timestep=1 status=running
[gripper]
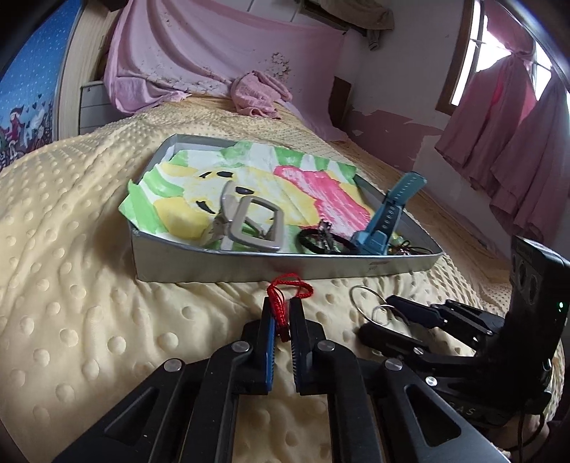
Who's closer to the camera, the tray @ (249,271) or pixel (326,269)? tray @ (249,271)
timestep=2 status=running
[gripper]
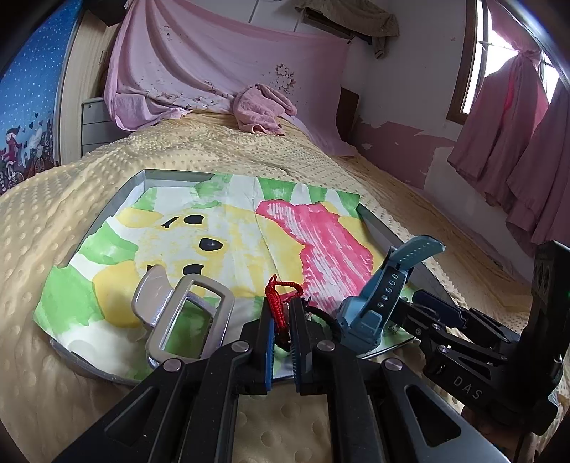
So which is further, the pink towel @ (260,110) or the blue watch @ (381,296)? pink towel
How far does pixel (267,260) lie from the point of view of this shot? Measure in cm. 21
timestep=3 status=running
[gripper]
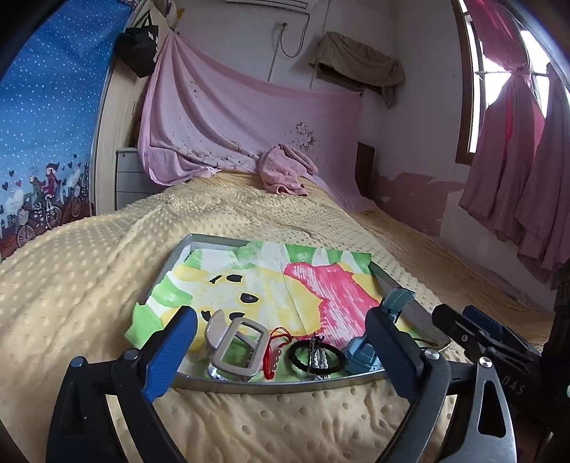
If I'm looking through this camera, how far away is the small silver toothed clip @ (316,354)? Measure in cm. 20
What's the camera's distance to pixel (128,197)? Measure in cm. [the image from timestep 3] 110
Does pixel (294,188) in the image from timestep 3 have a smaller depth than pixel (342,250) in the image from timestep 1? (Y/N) N
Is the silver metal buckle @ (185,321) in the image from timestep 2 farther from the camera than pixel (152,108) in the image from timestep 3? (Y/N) N
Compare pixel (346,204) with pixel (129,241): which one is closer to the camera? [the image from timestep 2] pixel (129,241)
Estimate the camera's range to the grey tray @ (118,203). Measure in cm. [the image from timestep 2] 17
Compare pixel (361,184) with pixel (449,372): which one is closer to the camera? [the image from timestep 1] pixel (449,372)
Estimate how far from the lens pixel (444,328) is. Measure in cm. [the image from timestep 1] 14
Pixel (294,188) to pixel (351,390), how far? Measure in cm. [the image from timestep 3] 100
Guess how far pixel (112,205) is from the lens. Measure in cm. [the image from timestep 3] 107
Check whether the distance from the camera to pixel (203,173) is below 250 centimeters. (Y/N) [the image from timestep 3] Y
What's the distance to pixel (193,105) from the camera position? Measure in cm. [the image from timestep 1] 80
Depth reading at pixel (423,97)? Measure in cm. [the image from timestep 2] 89
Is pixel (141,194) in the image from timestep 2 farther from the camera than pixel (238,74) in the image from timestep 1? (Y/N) N
